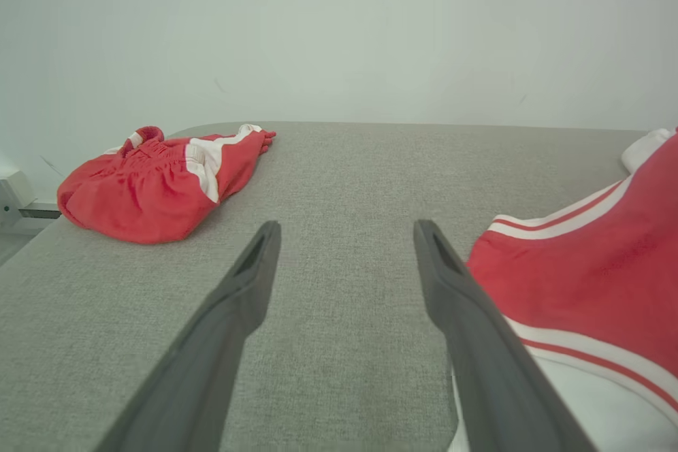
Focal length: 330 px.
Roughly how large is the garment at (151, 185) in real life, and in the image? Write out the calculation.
Physical size ≈ 18.5 cm
Edges: (59, 187), (245, 183)
Apparent size = √((245 - 59)² + (187 - 183)²) = 186 px
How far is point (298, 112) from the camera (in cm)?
64.3
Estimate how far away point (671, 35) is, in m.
0.52
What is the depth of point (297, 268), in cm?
23.8
